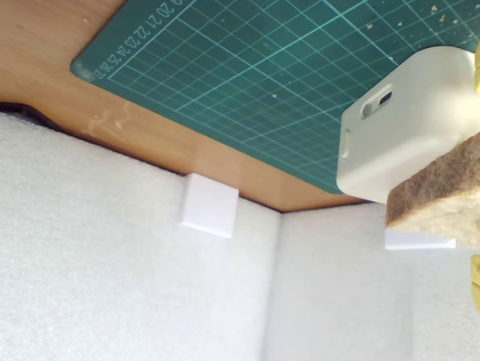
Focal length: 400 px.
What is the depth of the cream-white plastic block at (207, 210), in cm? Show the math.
Physical span ≈ 6.6 cm
Edges: (202, 231), (215, 181)
Span in pixels = √((215 - 202)² + (231 - 181)²) = 52 px
Depth = focal length · physical span / span in pixels = 400 · 6.6 / 52 = 50.8 cm
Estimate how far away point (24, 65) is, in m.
0.320
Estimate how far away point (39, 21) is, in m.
0.266
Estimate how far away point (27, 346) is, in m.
0.377
